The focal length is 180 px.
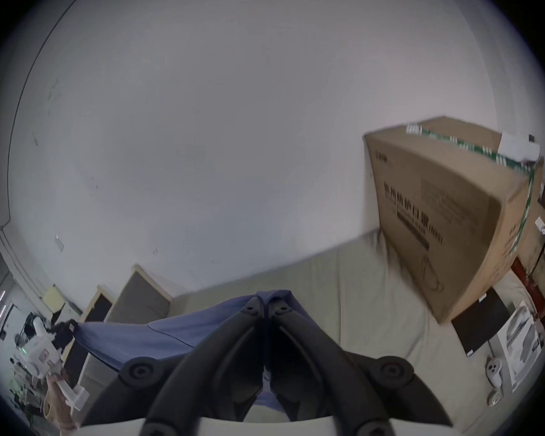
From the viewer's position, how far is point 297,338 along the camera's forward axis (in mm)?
66

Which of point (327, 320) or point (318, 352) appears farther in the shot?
point (327, 320)

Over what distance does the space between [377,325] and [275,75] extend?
38.52 inches

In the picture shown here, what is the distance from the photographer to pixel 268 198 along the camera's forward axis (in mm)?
782

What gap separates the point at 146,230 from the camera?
2.782ft

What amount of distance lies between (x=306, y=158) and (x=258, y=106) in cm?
27.8

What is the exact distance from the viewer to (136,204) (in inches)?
30.26

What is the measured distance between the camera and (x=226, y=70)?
19.91 inches

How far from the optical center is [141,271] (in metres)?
0.985

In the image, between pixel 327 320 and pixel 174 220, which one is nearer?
pixel 327 320

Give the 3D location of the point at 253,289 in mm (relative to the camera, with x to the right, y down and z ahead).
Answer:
(-102, 385, 901)

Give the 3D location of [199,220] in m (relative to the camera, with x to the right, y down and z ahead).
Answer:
(-0.356, 0.009, 0.827)

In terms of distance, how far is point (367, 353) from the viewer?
42.6 cm

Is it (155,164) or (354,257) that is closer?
(155,164)

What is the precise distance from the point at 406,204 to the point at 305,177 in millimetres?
419

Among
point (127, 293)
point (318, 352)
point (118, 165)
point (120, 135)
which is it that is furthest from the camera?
point (127, 293)

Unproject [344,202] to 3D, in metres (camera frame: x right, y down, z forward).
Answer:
(0.338, -0.074, 0.798)

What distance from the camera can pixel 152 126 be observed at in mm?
586

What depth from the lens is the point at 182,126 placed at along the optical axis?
0.606m

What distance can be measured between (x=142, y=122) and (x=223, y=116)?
1.236ft

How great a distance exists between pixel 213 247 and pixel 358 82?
3.391 ft

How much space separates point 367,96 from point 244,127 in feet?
1.700

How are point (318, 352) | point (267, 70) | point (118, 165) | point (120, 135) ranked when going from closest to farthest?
point (318, 352), point (267, 70), point (120, 135), point (118, 165)
